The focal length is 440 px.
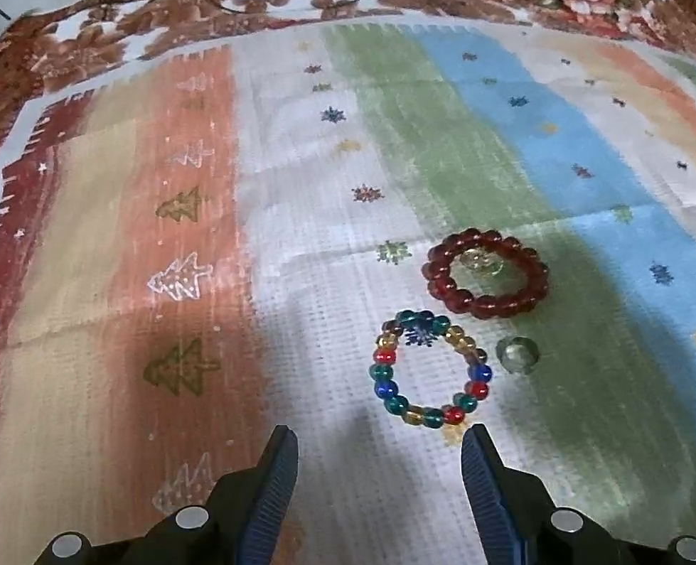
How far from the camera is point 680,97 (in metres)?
0.47

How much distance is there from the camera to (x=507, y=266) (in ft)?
0.85

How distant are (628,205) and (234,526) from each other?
0.36 m

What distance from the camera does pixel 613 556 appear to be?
5.5cm

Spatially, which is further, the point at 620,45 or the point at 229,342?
the point at 620,45

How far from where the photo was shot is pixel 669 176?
1.086ft

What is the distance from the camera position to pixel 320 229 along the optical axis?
281 mm

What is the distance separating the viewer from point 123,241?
0.929 ft

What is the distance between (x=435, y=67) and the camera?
1.451 ft

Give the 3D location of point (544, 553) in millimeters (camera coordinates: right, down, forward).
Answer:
(36, 49, 63)

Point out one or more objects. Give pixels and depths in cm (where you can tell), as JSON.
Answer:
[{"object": "striped cloth", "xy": [301, 288], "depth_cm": 25.1}, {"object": "red bead bracelet", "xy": [437, 274]}]

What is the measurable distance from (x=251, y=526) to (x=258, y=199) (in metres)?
0.25

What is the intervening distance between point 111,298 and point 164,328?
0.169 ft

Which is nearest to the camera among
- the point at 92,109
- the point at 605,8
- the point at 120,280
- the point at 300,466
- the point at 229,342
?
the point at 300,466

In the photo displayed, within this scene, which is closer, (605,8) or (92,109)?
(92,109)

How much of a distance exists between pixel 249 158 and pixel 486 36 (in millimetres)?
410

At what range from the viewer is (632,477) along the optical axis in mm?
172

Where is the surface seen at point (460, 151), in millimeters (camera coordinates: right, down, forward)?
(90, -109, 339)
